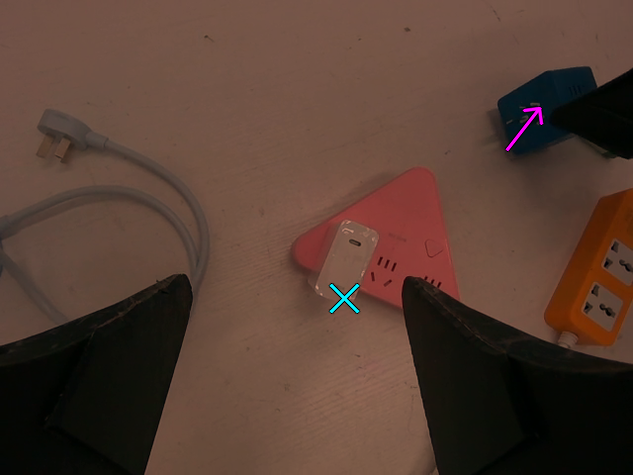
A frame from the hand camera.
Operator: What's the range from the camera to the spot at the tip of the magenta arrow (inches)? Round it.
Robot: 14 inches.
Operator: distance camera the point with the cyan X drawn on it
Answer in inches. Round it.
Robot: 10 inches.
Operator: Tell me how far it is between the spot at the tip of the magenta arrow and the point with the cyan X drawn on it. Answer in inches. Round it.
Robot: 10 inches.
